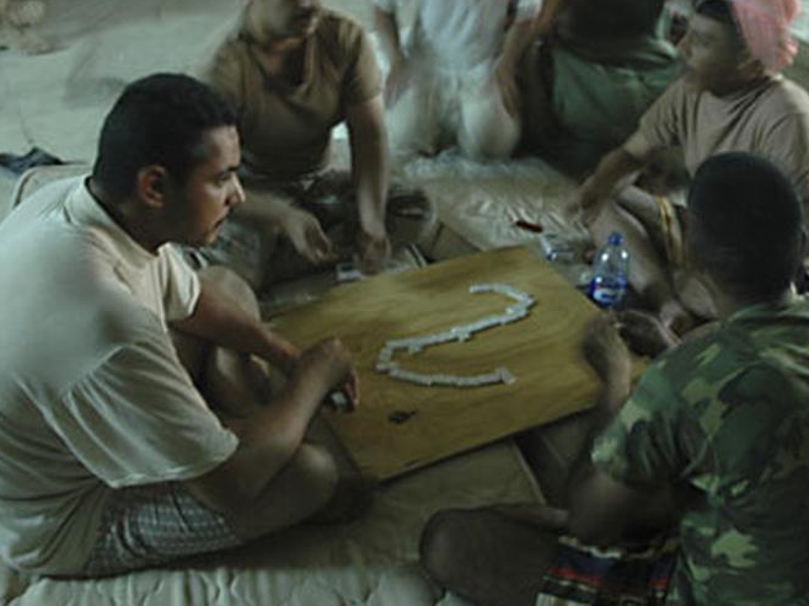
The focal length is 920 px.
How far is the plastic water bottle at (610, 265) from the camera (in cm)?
241.6
